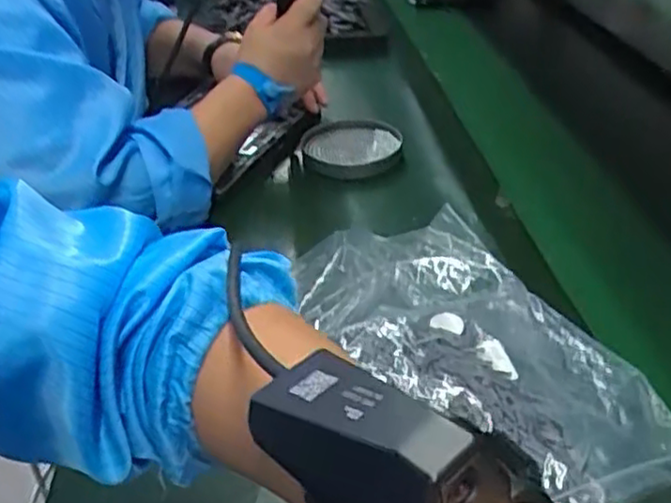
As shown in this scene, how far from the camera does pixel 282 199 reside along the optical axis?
0.757 meters

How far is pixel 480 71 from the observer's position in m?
0.939

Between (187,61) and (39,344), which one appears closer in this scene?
(39,344)

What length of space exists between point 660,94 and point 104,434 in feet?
2.812

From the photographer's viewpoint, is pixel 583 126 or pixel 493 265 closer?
pixel 493 265

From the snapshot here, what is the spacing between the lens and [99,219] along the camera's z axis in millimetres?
311

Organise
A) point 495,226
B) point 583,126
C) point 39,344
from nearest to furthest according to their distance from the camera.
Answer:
point 39,344 < point 495,226 < point 583,126

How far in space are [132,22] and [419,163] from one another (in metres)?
0.388

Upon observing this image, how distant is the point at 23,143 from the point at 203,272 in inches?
13.52

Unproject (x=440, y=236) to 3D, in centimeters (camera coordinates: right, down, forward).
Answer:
(9.3, -1.4, 61.2)

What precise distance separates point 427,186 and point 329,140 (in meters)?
0.141

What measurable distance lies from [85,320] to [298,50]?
0.500 meters

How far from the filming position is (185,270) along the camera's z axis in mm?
274

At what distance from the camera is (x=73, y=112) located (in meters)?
0.569

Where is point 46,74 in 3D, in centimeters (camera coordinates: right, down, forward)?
(-22.9, -14.0, 56.0)

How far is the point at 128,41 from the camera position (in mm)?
814

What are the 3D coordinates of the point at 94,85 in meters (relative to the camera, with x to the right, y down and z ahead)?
(-0.196, -0.135, 0.574)

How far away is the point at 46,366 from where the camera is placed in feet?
0.871

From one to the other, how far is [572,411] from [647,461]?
2.04 inches

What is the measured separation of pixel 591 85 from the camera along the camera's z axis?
3.273 ft

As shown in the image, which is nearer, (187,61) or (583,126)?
(187,61)

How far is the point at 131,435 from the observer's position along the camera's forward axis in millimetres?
290

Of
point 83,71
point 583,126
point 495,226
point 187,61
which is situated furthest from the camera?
point 583,126
